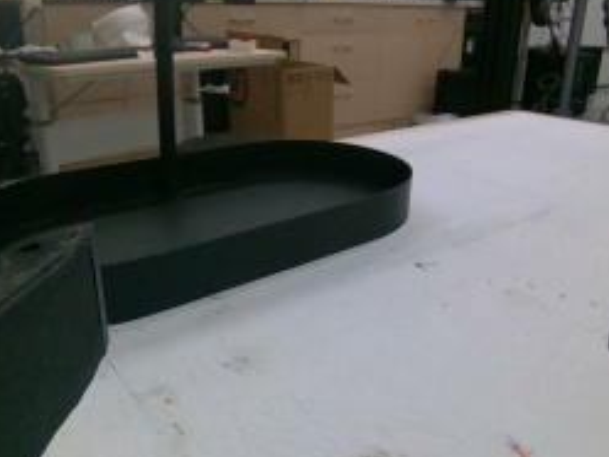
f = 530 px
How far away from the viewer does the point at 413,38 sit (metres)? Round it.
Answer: roughly 3.28 m
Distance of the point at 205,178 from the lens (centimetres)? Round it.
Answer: roughly 42 cm
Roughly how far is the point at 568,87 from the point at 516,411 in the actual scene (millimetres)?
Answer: roughly 3883 mm
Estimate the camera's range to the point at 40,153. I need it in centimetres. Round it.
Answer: roughly 175 cm
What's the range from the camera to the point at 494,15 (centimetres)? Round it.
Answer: roughly 150 cm
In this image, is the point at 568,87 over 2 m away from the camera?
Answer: yes
